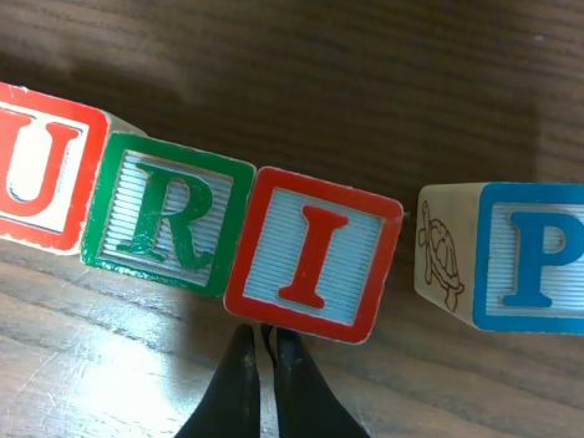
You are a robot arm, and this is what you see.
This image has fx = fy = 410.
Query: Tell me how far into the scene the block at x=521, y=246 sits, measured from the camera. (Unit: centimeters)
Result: Approximately 7.9 centimeters.
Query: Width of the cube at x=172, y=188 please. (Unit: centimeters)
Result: Approximately 2.9 centimeters.
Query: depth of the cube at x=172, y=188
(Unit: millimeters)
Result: Approximately 80 millimeters.
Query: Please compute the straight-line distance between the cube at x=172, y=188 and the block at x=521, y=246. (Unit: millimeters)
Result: Approximately 70 millimeters.
